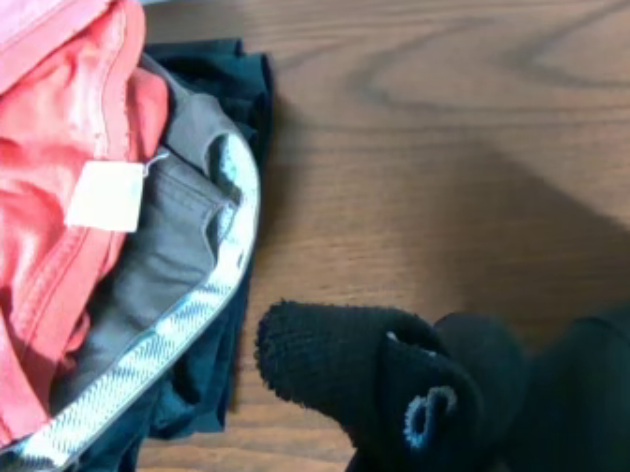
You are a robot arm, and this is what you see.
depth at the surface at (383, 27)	433 millimeters
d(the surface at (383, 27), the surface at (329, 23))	40 millimeters
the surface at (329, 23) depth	445 millimeters
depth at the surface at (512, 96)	389 millimeters
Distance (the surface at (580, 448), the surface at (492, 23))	286 millimeters
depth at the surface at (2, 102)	320 millimeters
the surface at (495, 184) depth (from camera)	373 millimeters
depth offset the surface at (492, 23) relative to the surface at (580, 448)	129 millimeters
